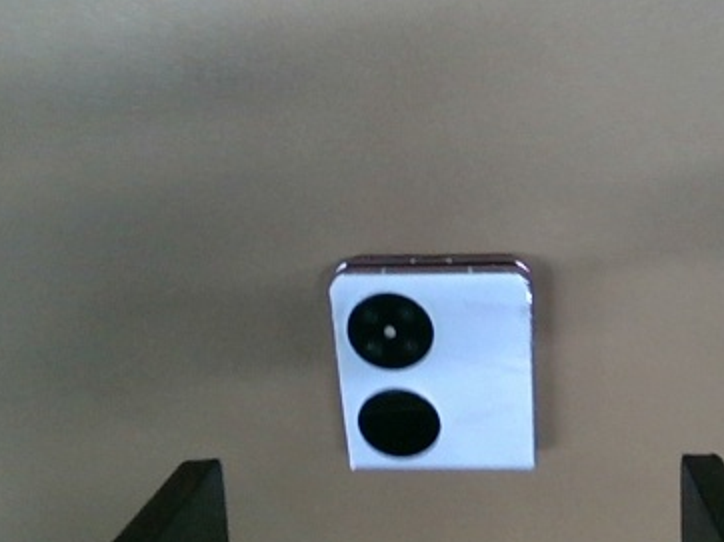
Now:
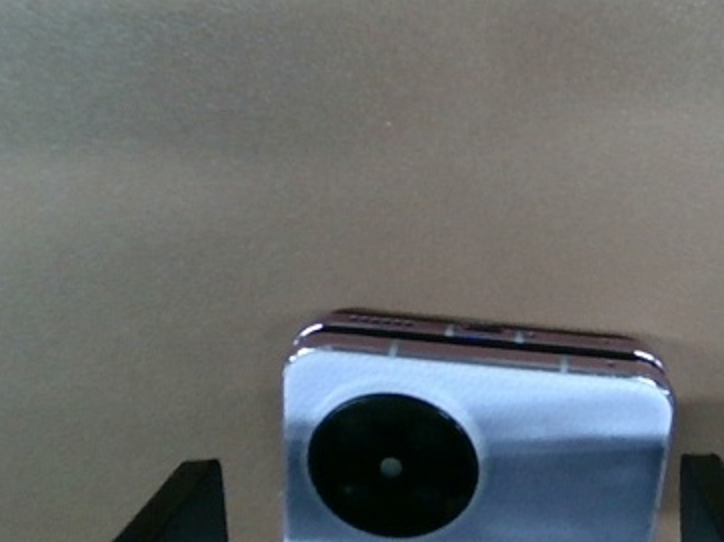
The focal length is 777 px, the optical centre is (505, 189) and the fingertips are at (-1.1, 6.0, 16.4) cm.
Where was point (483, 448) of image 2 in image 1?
[434, 318]
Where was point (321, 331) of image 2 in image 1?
[346, 267]
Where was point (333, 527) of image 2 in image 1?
[363, 368]
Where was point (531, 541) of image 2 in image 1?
[468, 366]
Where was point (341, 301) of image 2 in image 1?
[355, 250]
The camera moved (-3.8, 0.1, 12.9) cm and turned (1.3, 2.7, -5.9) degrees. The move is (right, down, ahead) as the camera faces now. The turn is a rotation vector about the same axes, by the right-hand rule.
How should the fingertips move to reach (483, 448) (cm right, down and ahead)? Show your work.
In image 1: (434, 318)
Lens distortion: small
With the camera's turn undone = (434, 318) rotated by (-1.3, -2.7, 5.9) degrees = (383, 327)
Shift in y = 327 - 448 = -121 px
Pixels from centre = 327 - 189 = 138 px
Depth = (focal length * move down - pixels from centre * move ahead) / shift = (777 * 0.1 - 138 * 12.9) / (-121) = (77.7 - 1780.2) / (-121) = -1702.5 / (-121) = 14.1 cm
Right of the camera = (x - centre x) * depth / focal length = (483 - 505) * 14.1 / 777 = -0.4 cm
Down from the camera = (y - centre y) * depth / focal length = (448 - 189) * 14.1 / 777 = 4.7 cm
Offset = (right, down, depth) - fingertips = (-0.4, 4.7, 14.1) - (-1.1, 6.0, 16.4) = (0.7, -1.3, -2.3) cm
Between the fingers? maybe
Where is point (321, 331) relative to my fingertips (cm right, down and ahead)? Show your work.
In image 1: (346, 267)
Lens distortion: small
With the camera's turn undone = (346, 267) rotated by (-1.3, -2.7, 5.9) degrees = (299, 267)
Shift in y = 267 - 331 = -64 px
Pixels from centre = 267 - 189 = 78 px
Depth = (focal length * move down - pixels from centre * move ahead) / shift = (777 * 0.1 - 78 * 12.9) / (-64) = (77.7 - 1006.2) / (-64) = -928.5 / (-64) = 14.5 cm
Right of the camera = (x - centre x) * depth / focal length = (321 - 505) * 14.5 / 777 = -3.4 cm
Down from the camera = (y - centre y) * depth / focal length = (331 - 189) * 14.5 / 777 = 2.6 cm
Offset = (right, down, depth) - fingertips = (-3.4, 2.6, 14.5) - (-1.1, 6.0, 16.4) = (-2.3, -3.4, -1.9) cm
Between the fingers? no
